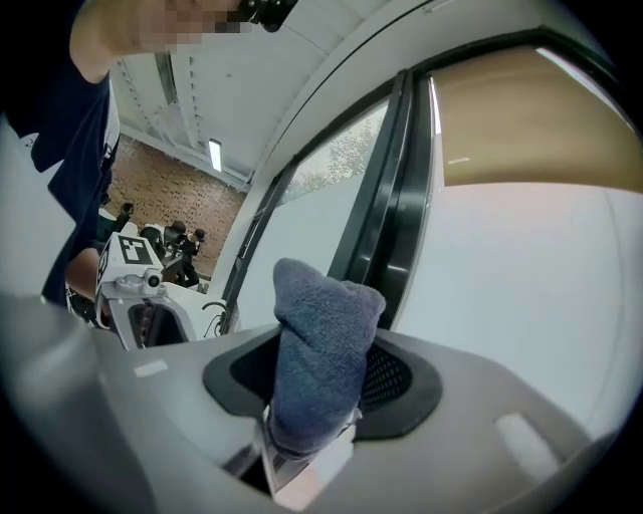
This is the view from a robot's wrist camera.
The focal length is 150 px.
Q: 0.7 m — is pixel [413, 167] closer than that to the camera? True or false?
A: True
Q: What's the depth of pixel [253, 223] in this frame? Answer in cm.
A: 247.6 cm
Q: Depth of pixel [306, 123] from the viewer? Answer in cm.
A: 131.7 cm
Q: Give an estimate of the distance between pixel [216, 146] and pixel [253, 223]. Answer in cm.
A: 142.1 cm
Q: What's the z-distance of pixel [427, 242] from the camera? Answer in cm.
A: 27.0 cm
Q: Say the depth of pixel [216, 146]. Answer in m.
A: 1.790 m
